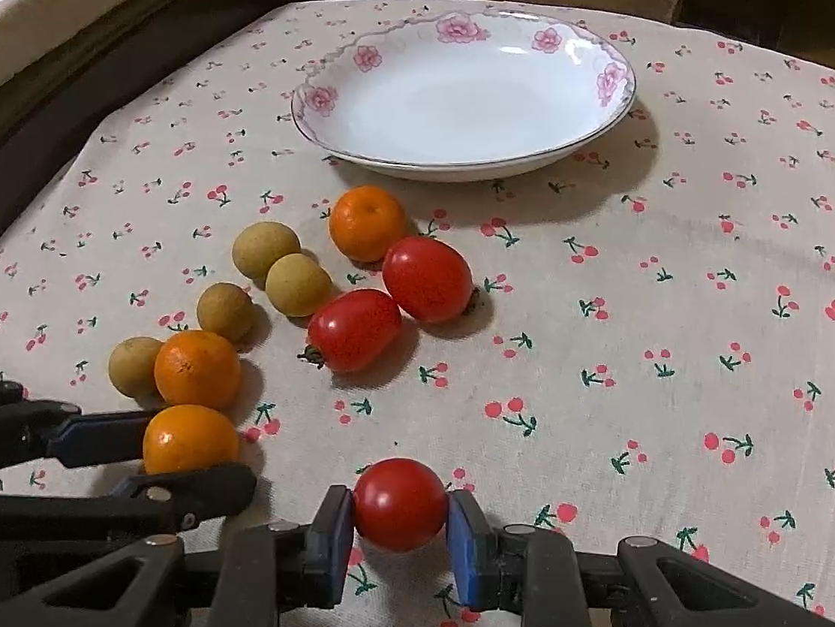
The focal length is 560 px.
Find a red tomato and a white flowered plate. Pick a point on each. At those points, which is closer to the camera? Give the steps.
Red tomato: pixel (397, 495), depth: about 13.6 cm
White flowered plate: pixel (502, 91), depth: about 29.4 cm
Compare the depths: 13.6 < 29.4
Closer: red tomato
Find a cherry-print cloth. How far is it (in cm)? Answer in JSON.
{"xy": [727, 342], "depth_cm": 19.2}
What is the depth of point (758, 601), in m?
0.063
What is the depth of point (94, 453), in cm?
17.5
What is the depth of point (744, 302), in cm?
20.0
